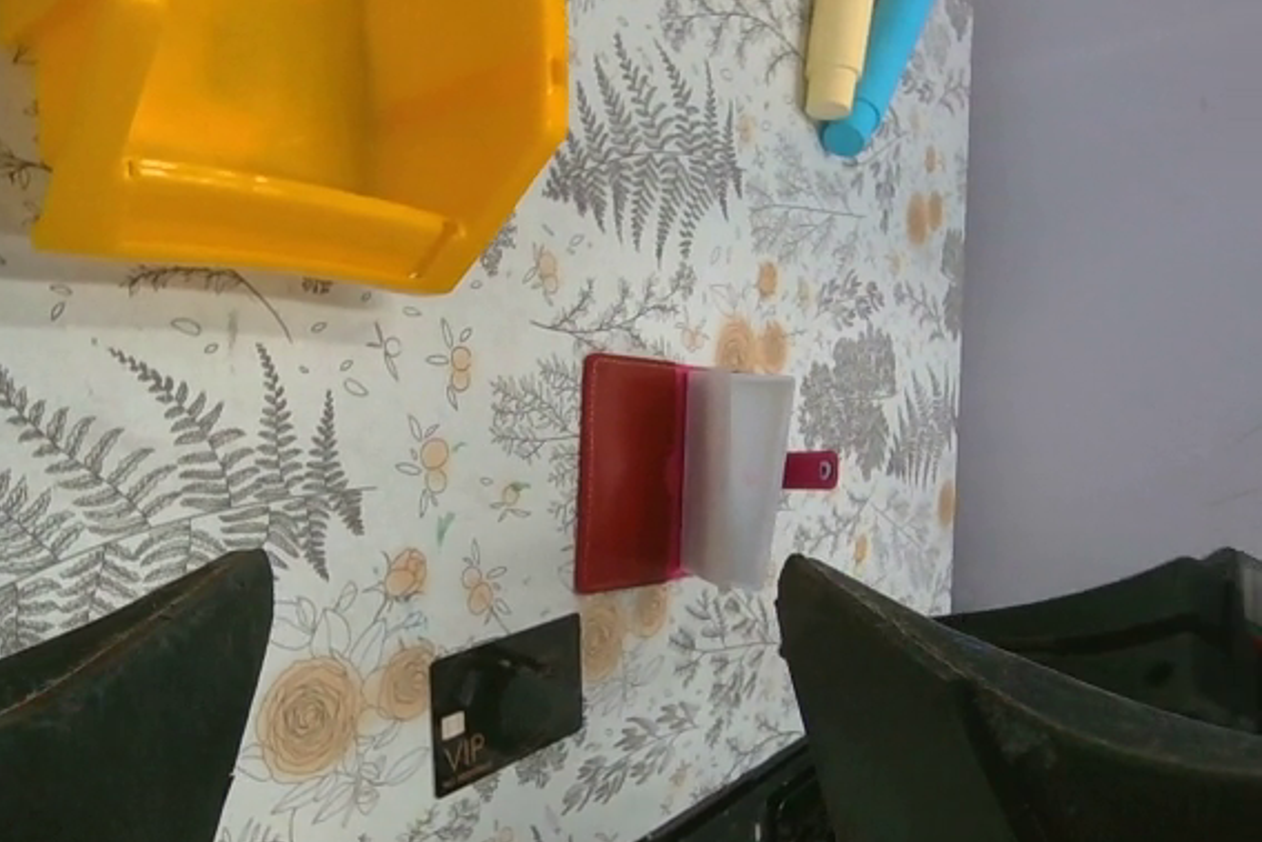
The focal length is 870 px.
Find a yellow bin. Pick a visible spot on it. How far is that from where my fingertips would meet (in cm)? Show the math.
Where the fingertips would meet: at (523, 575), depth ~ 14.9 cm
Yellow bin: at (263, 101), depth ~ 25.5 cm
Ahead = object depth - fingertip depth = 25.5 - 14.9 = 10.6 cm
Right of the fingertips ~ -7.8 cm
Down from the fingertips ~ -12.7 cm
Straight-line distance = sqrt(ahead**2 + right**2 + down**2) = sqrt(10.6**2 + (-7.8)**2 + (-12.7)**2) = 18.3 cm
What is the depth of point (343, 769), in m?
0.293
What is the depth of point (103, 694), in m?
0.092
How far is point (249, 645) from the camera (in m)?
0.140
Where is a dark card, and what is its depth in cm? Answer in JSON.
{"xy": [503, 694], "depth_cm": 34.8}
